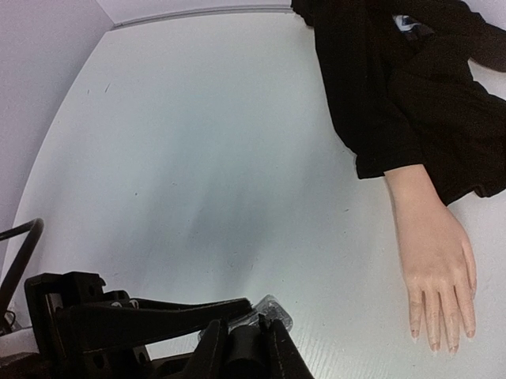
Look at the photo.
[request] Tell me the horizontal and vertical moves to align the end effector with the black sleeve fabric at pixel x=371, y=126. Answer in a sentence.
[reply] The gripper is lined up with the black sleeve fabric at pixel x=371, y=126 once it moves 0.131 metres to the right and 0.031 metres up.
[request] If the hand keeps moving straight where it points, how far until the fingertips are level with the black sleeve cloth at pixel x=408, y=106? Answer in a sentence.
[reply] The fingertips would draw even with the black sleeve cloth after a forward move of 0.211 metres.
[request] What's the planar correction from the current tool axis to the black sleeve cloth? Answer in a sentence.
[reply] Lining up the fingers on the black sleeve cloth means moving them 0.178 metres to the right and 0.057 metres up.
